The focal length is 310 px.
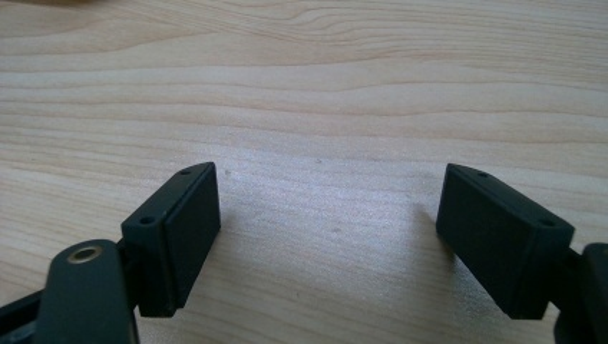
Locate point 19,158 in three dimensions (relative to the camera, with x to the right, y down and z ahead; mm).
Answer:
(-105, -5, 114)

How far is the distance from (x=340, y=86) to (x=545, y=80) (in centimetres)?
8.8

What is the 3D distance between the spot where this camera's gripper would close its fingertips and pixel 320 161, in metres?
0.01

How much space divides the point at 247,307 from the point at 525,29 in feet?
0.57

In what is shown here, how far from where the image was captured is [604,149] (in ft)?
0.38

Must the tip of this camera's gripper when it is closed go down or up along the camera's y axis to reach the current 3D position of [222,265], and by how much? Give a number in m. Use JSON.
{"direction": "down", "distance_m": 0.022}

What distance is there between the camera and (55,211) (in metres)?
0.10

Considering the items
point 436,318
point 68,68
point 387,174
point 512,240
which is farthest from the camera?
point 68,68

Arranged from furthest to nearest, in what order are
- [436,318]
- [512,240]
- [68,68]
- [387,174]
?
[68,68], [387,174], [436,318], [512,240]

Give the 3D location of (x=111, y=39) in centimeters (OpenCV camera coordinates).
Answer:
(-9.0, -6.2, 14.4)

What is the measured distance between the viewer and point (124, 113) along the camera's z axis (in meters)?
0.12

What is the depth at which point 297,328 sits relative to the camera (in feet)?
0.28

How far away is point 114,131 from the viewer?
12.0cm

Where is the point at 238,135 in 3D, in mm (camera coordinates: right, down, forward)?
(-25, -14, 118)

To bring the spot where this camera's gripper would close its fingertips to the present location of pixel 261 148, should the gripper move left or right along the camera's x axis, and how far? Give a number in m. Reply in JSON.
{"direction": "left", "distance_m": 0.024}

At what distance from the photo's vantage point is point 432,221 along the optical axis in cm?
10.2

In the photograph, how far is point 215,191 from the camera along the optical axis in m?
0.09

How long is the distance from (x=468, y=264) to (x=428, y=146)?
0.05 meters

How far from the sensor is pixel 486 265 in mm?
70

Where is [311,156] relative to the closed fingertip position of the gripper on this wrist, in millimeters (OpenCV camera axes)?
(-6, -12, 1)

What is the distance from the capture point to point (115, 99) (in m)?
0.13

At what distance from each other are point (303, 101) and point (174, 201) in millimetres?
76

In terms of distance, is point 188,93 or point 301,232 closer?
point 301,232

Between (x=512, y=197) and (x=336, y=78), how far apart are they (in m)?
0.09

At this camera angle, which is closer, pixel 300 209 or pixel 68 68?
pixel 300 209

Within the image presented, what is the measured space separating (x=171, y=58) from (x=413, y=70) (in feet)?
0.35

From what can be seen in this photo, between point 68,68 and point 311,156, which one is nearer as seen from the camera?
point 311,156
